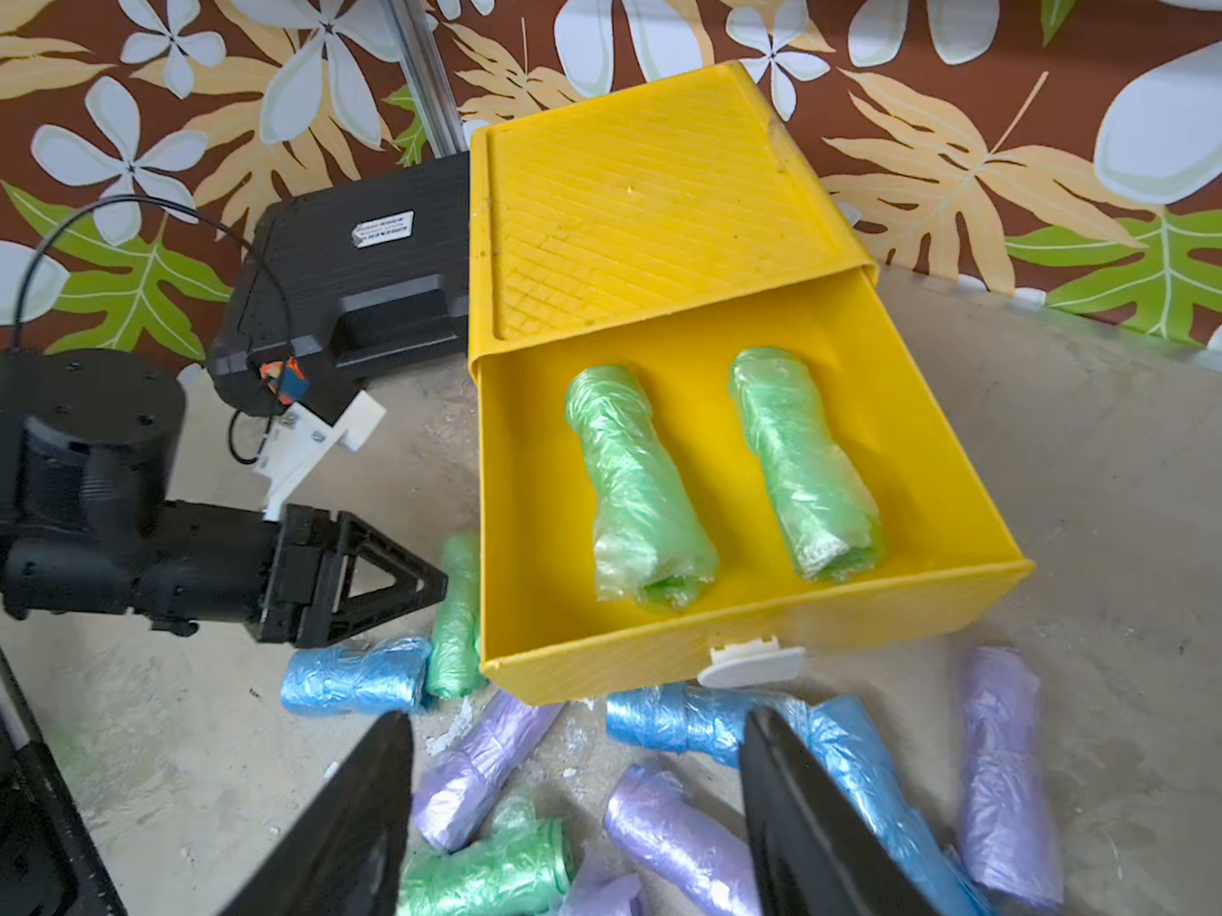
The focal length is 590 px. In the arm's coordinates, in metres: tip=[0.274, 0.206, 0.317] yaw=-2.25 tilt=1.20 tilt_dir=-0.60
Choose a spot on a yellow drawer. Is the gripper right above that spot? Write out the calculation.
Yellow drawer: at (644, 654)
Spot straight below the gripper: (682, 896)
Gap right in the picture ≈ 0.003 m
Gap up in the picture ≈ 0.052 m
Picture right, in the arm's axes = (cos(yaw), sin(yaw)) = (cos(-2.25), sin(-2.25)) = (-0.628, -0.778)
Picture up, in the arm's axes = (-sin(yaw), cos(yaw)) = (0.778, -0.628)
Move = gap right * picture right + gap up * picture up = 0.003 * (-0.628, -0.778) + 0.052 * (0.778, -0.628) = (0.039, -0.035) m
New position = tip + move = (0.274, 0.206) + (0.039, -0.035) = (0.313, 0.171) m
Length of the move = sqrt(0.039^2 + (-0.035)^2) = 0.052 m
Lined up (within 0.02 m)? 0.052 >= 0.02, so no
